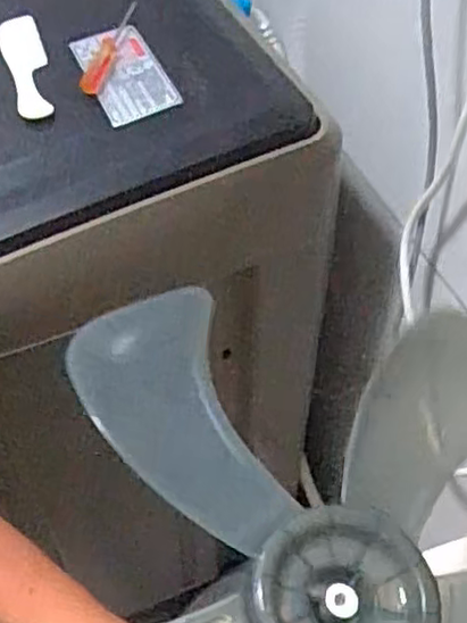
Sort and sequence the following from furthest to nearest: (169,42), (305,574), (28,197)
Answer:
1. (169,42)
2. (28,197)
3. (305,574)

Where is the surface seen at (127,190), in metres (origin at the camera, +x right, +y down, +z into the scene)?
(-0.083, -0.092, 0.582)

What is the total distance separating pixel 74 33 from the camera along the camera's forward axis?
700 mm

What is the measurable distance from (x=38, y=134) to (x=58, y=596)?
16.21 inches

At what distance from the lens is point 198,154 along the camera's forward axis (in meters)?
0.607

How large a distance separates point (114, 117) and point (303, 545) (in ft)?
1.340

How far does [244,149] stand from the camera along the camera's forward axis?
604mm

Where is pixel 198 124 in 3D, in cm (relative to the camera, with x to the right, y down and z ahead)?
(-3.1, -15.0, 62.6)

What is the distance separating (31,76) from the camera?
659 mm

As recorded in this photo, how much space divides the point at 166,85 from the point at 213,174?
0.098 m

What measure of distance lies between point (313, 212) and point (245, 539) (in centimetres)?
35.8

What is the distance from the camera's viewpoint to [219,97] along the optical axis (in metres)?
0.646

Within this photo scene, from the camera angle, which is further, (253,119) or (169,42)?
(169,42)

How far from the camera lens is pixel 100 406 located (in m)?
0.374

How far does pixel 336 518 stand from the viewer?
35.6cm

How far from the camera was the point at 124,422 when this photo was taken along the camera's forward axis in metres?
0.371

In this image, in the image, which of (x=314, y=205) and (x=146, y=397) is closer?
(x=146, y=397)

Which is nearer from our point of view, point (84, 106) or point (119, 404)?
point (119, 404)

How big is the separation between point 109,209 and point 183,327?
17.8cm

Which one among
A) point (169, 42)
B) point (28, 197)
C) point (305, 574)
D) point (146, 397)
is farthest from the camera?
point (169, 42)

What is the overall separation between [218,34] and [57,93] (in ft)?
0.533

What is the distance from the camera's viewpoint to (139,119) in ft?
2.044

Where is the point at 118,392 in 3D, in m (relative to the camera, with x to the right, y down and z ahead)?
(-0.061, 0.043, 0.385)
